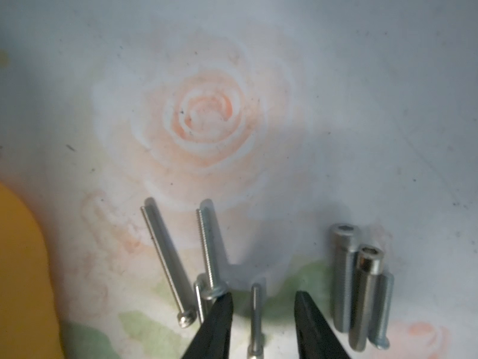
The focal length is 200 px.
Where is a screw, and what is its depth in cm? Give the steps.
Pixel: (186, 316)
Opposite edges: (149, 205), (189, 325)
Size in the image = √((189 − 149)² + (325 − 205)²) = 126 px
Actual size ≈ 5.7 cm
Distance from the camera = focal length × actual size / size in the image = 200 × 5.7 / 126 = 9.0 cm
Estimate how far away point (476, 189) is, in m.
0.10
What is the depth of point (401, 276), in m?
0.10
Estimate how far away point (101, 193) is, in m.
0.09
